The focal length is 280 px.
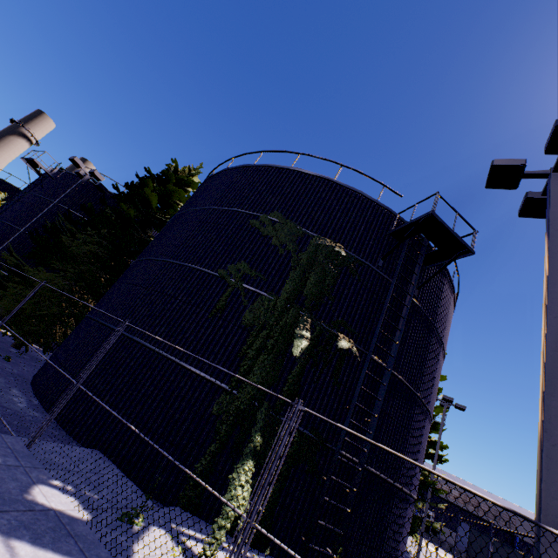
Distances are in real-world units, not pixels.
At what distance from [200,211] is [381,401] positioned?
1048 centimetres

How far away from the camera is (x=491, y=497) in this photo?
46812 millimetres

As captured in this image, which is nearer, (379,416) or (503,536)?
(379,416)

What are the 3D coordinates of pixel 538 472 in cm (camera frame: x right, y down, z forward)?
(340, 254, 366)

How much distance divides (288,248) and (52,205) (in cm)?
1469

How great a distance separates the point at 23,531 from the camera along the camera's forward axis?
3602 millimetres

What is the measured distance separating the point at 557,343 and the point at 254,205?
9.94 meters

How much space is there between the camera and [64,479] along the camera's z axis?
17.2 feet

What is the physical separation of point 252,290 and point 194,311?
6.61 feet

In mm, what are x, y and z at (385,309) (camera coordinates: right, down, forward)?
(3741, 1084, 9773)

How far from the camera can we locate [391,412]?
9461 millimetres

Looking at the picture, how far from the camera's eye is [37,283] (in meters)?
14.7

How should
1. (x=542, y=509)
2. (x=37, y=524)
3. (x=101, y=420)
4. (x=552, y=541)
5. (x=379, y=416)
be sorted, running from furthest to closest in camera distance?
(x=379, y=416)
(x=101, y=420)
(x=37, y=524)
(x=542, y=509)
(x=552, y=541)

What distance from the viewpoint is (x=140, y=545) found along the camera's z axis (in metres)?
4.59

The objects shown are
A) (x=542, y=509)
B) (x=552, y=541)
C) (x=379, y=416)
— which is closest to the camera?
(x=552, y=541)

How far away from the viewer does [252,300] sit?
9.30 meters

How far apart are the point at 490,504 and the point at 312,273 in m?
57.3

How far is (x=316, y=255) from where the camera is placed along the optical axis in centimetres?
1021

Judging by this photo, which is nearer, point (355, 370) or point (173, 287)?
point (355, 370)

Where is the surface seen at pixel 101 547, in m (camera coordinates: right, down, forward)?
(-2.59, 3.92, 4.08)

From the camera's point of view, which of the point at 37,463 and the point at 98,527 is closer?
the point at 98,527

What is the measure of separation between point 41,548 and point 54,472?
2177mm

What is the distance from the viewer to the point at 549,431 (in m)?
3.78
